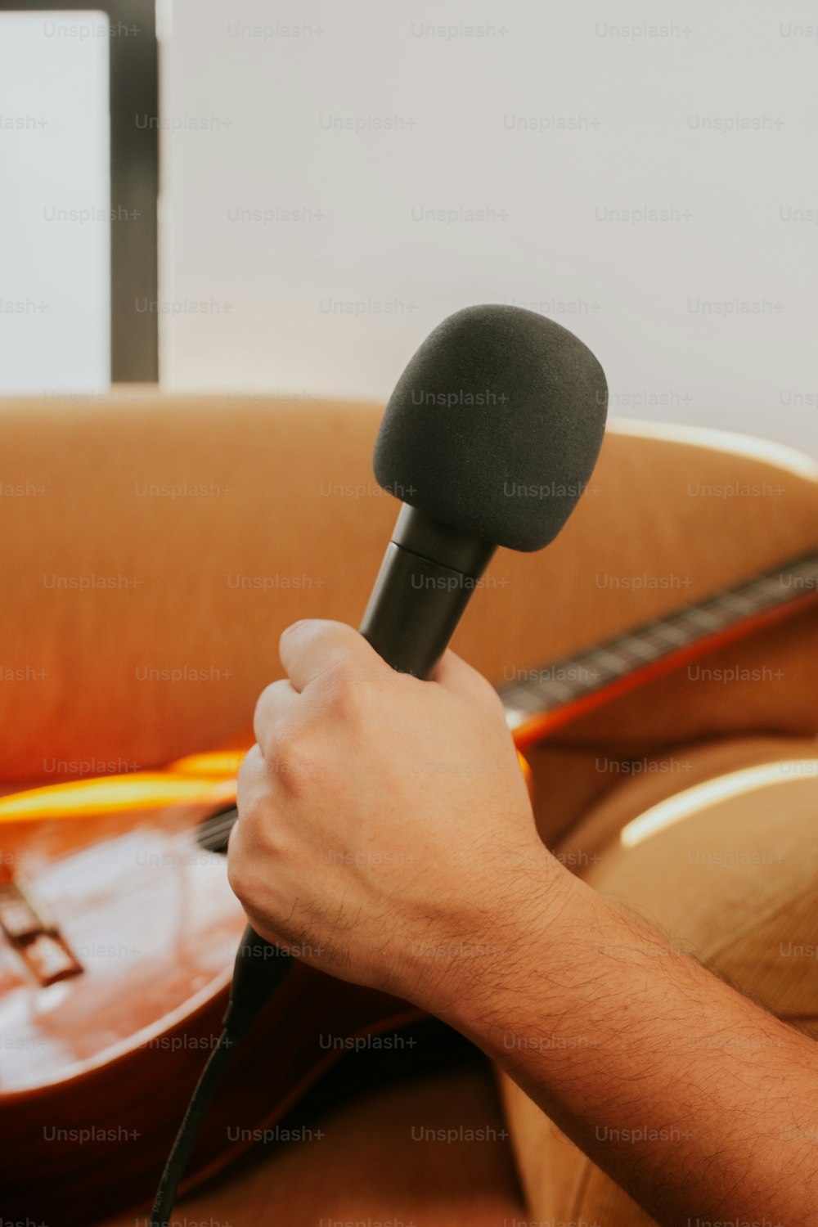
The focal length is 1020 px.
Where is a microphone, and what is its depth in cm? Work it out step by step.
Pixel: (465, 501)
Edges: (235, 1031), (543, 319)
Apparent size = √((543 - 235)² + (1031 - 319)²) = 776 px
True size ≈ 23.5 cm
Distance from the camera = focal length × true size / apparent size = 1020 × 23.5 / 776 = 30.9 cm
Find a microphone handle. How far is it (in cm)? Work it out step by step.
Pixel: (405, 645)
Edges: (235, 1032), (449, 528)
Apparent size = √((449 - 235)² + (1032 - 528)²) = 548 px
True size ≈ 16.5 cm
Distance from the camera = focal length × true size / apparent size = 1020 × 16.5 / 548 = 30.7 cm
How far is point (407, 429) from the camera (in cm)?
31.6
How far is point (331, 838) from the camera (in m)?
0.286
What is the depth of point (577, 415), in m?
0.312
